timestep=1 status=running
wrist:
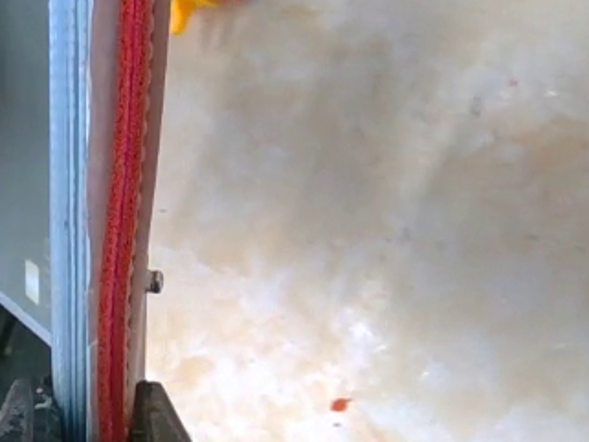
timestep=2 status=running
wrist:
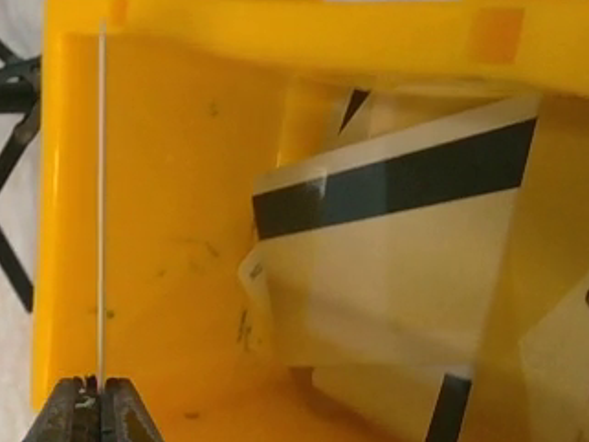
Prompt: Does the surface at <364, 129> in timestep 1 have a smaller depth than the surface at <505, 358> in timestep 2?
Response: No

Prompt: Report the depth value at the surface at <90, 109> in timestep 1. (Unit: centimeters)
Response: 10.4 centimetres

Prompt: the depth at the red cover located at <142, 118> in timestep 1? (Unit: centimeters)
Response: 10.6 centimetres

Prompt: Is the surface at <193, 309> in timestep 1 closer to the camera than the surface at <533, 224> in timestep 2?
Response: No

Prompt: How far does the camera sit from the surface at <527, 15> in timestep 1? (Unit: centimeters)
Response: 27.3 centimetres

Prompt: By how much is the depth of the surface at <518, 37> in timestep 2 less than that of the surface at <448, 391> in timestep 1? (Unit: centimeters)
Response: 16.6 centimetres

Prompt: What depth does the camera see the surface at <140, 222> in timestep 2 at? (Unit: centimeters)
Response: 20.9 centimetres

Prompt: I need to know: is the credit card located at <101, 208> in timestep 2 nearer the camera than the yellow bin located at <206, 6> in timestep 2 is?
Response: No

